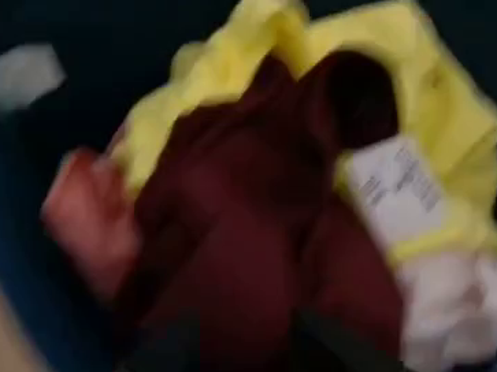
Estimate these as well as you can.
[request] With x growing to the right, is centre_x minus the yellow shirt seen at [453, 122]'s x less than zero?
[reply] yes
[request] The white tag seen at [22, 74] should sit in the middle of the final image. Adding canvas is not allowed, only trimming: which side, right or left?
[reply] right
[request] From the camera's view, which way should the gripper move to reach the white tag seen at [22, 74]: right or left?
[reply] left
